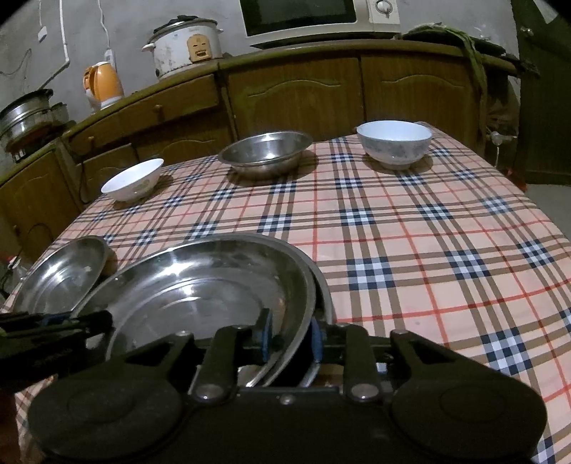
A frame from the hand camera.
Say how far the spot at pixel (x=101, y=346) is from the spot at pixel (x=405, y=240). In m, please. 0.304
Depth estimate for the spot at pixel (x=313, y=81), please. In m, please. 0.611
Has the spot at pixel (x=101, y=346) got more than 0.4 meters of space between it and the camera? no
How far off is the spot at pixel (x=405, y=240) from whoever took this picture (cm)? 25.9
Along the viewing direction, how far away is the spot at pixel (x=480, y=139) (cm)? 62.0
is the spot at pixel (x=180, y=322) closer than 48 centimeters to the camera yes
